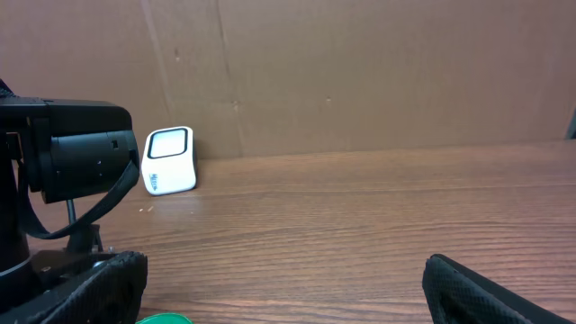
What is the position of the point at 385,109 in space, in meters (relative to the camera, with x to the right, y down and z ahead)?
(0.200, -0.103, 0.582)

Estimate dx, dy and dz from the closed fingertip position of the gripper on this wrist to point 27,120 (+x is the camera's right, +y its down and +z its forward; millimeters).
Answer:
(-158, -60, 82)

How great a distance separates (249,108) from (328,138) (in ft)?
0.576

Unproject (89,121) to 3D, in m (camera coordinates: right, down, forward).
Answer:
(-0.133, -0.026, 0.197)

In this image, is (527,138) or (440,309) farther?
(527,138)

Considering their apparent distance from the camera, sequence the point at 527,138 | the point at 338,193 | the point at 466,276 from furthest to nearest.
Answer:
the point at 527,138 → the point at 338,193 → the point at 466,276

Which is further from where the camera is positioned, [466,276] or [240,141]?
[240,141]

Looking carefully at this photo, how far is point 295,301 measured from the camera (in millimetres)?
301

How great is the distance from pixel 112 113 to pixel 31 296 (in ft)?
0.432

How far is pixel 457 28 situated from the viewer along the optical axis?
0.508m

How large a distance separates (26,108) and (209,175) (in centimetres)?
42.0

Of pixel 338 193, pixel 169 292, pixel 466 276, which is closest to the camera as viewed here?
pixel 466 276

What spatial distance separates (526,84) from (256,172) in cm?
53.5

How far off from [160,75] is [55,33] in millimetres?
222

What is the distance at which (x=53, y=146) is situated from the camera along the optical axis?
183 millimetres

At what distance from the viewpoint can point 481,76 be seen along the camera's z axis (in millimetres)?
539

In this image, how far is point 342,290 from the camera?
307 mm

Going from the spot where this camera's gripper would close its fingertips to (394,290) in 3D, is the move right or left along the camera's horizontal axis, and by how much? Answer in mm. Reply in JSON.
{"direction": "right", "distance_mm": 113}

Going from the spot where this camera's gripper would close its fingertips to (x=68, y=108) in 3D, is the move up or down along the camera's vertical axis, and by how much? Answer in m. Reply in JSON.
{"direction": "up", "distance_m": 0.069}

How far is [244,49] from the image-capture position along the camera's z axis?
55.7 centimetres

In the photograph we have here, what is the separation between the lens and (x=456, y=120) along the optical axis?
578 millimetres

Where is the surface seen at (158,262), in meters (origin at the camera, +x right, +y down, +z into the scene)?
(-0.162, 0.130, 0.372)

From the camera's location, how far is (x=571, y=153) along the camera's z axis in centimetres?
52.6

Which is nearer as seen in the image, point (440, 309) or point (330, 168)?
point (440, 309)

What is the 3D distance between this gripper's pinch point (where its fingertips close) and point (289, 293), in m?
0.240

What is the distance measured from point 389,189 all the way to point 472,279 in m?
0.421

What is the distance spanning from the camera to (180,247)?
39.5 cm
